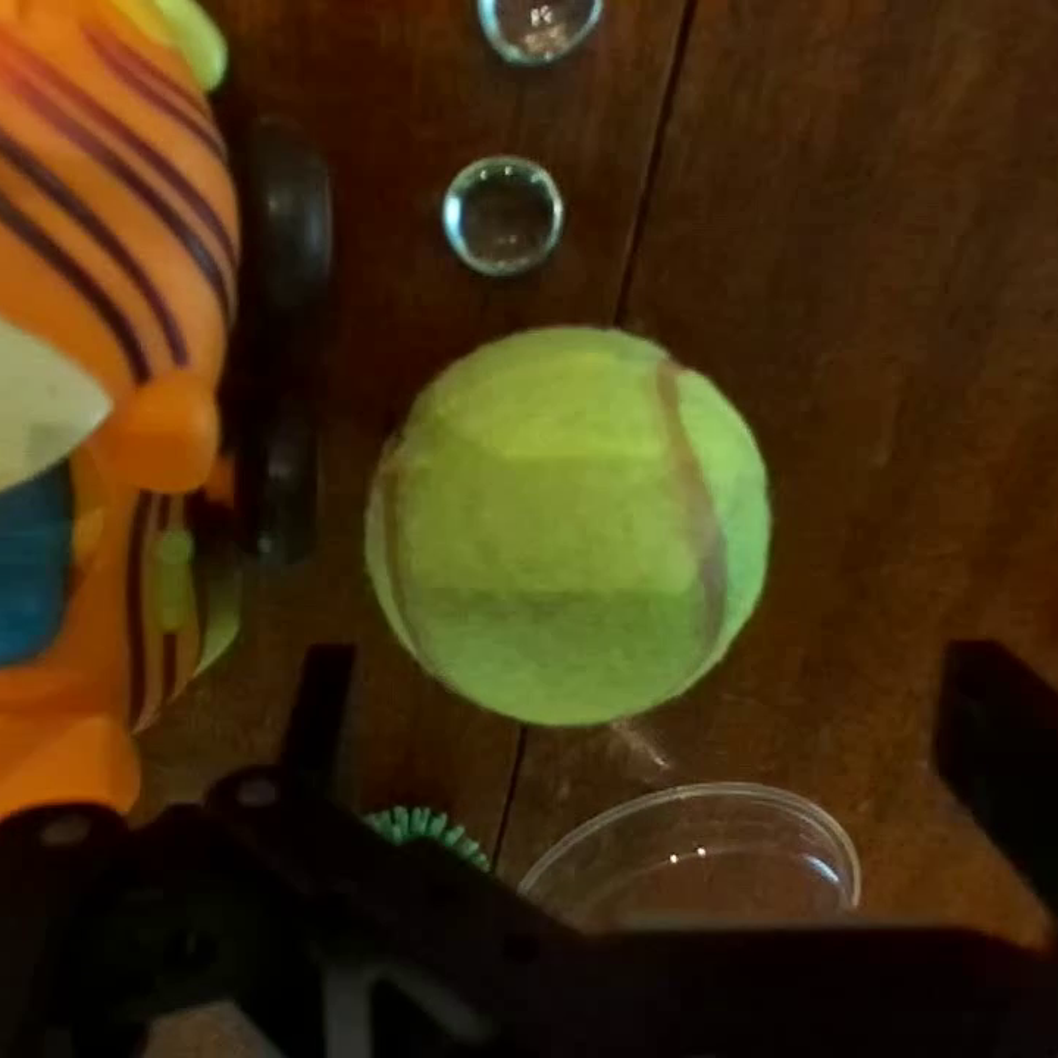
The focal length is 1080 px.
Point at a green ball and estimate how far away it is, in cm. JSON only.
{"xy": [566, 509], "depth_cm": 14.4}
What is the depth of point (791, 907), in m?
0.277
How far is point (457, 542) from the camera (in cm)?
14.8
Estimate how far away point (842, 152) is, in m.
0.181
